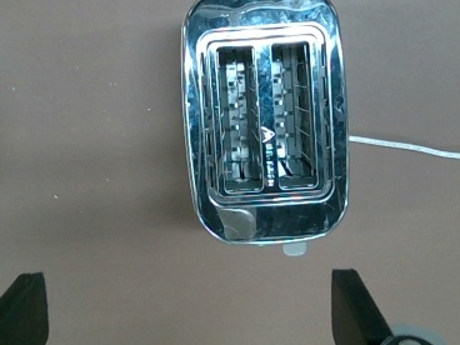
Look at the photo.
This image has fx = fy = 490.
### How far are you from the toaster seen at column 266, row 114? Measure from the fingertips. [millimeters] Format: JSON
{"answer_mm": 303}

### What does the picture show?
A shiny two-slot toaster seen from above on a plain brownish-grey surface, with dark gripper fingers at the lower edges.

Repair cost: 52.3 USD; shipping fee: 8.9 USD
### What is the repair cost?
The repair cost is 52.3 USD.

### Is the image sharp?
No, the image looks somewhat soft and grainy.

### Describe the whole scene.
A shiny metallic toaster with two long empty slots sits on a plain brownish-grey surface, with a white cord running off to the right. A few small light specks are scattered on the surface to the left. Two dark gripper fingers reach in from the bottom corners.

